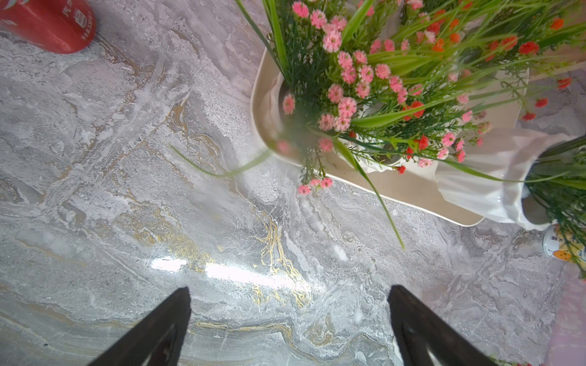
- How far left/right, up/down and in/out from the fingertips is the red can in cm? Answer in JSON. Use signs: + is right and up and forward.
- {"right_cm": -19.7, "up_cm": 12.0, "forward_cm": 14.5}
